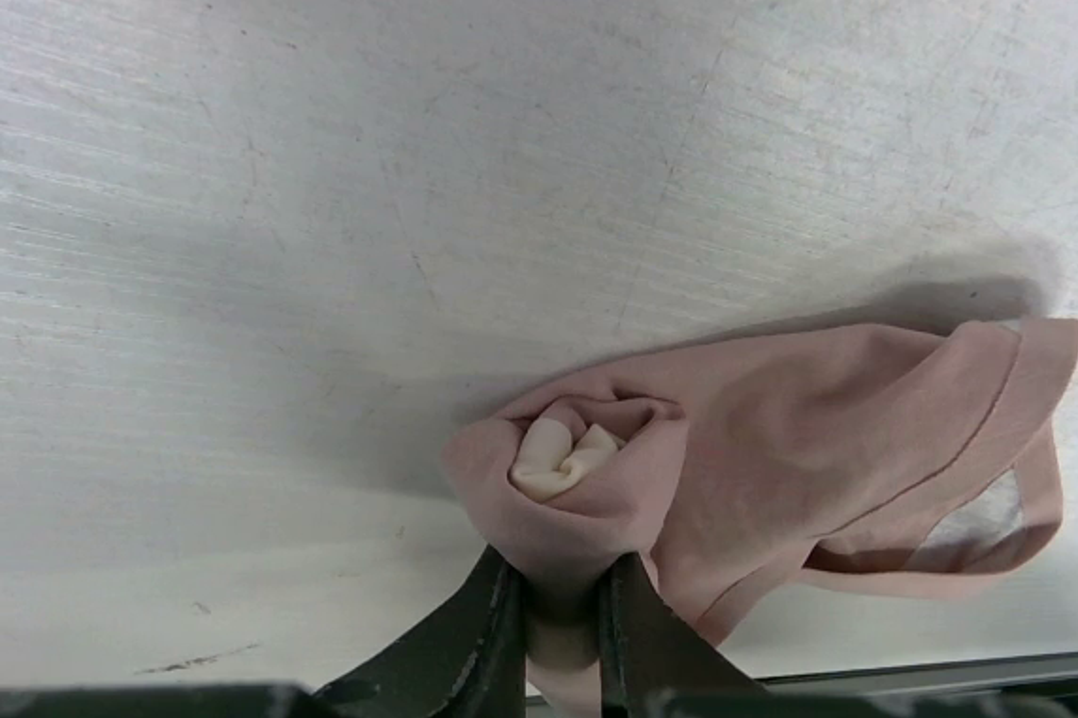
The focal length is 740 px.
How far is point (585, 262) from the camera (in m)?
0.108
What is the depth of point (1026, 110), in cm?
10.3
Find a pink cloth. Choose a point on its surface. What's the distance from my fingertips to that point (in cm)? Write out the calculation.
Where the fingertips would meet: at (574, 544), depth ≈ 14.9 cm
Pink cloth: at (822, 458), depth ≈ 13.8 cm
Ahead = object depth − fingertip depth = 13.8 − 14.9 = -1.1 cm
Right of the fingertips ≈ 4.7 cm
Down from the fingertips ≈ -1.7 cm
Total distance = √(ahead² + right² + down²) = √((-1.1)² + 4.7² + (-1.7)²) = 5.1 cm
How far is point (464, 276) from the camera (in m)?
0.105
